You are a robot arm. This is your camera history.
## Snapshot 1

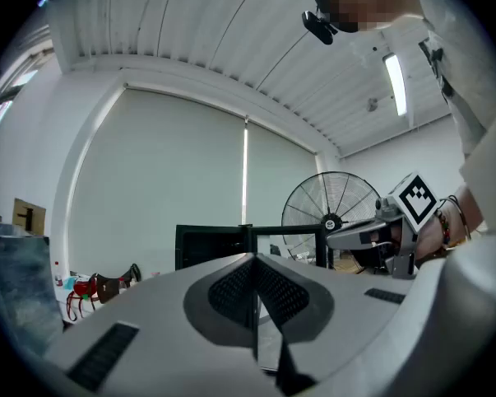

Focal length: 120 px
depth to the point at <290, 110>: 1.82 metres
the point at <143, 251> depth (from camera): 0.83 metres
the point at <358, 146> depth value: 2.29 metres
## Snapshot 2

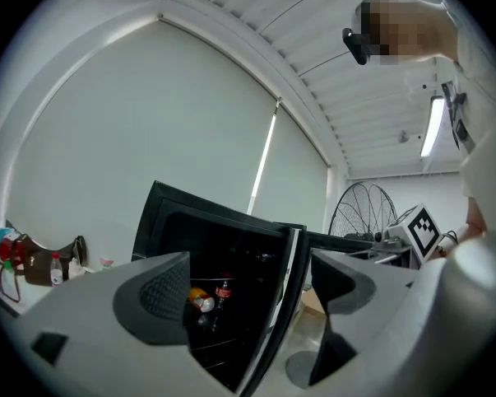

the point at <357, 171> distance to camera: 2.50 metres
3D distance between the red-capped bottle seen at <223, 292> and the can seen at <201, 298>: 0.08 metres
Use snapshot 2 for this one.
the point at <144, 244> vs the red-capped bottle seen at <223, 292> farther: the red-capped bottle seen at <223, 292>
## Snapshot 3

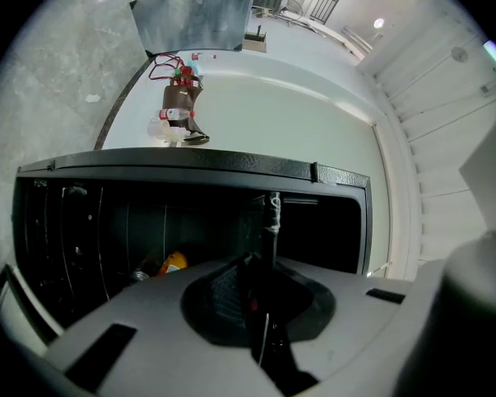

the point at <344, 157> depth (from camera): 0.90 metres
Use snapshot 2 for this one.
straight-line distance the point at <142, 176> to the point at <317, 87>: 2.19 metres
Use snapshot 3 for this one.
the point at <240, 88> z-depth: 0.81 metres
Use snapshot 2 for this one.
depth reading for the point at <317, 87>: 1.22 metres
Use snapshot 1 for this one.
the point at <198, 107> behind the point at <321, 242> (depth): 0.82 metres
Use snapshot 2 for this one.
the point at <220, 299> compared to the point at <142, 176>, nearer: the point at <220, 299>
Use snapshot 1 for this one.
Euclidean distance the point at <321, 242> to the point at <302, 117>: 2.33 metres
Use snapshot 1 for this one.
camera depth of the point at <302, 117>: 1.94 metres
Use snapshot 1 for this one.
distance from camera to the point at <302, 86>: 1.33 metres
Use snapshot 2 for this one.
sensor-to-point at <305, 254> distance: 0.30 metres
